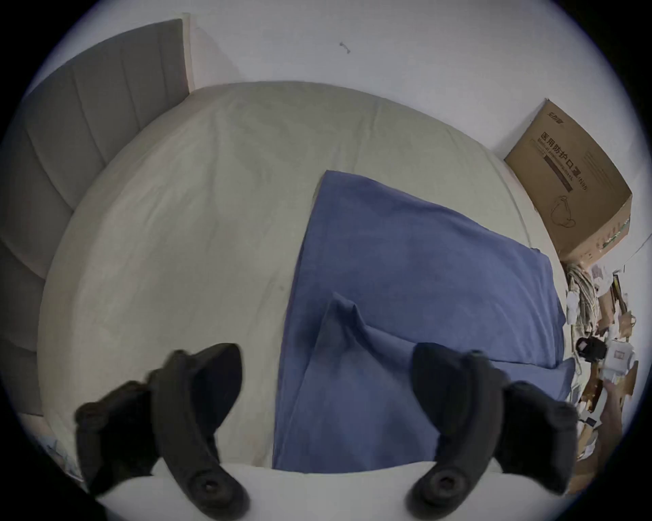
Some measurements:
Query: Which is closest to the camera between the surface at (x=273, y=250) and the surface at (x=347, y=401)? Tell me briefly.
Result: The surface at (x=347, y=401) is in front.
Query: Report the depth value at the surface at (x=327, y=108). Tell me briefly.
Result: Around 37.1 cm.
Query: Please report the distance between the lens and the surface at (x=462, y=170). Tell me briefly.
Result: It's about 35.6 cm away.
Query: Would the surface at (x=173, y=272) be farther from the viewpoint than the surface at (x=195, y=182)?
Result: no
